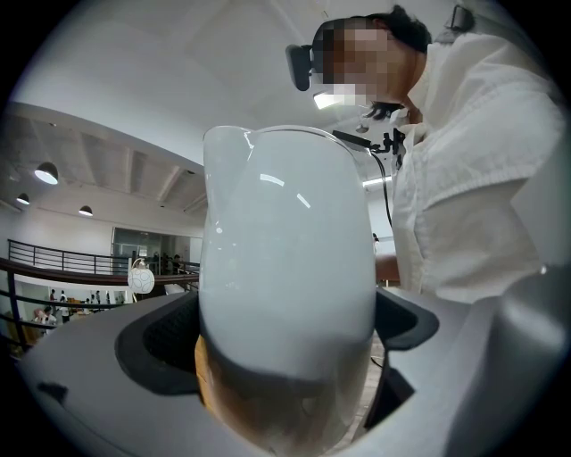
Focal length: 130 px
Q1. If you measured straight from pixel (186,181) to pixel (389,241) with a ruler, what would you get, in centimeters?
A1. 706.6 centimeters

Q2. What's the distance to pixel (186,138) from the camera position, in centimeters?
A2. 118.6 centimeters

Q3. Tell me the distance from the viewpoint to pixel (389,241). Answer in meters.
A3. 4.028 meters

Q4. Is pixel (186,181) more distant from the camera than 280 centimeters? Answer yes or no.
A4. Yes

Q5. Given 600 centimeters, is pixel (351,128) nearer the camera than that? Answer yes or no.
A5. Yes

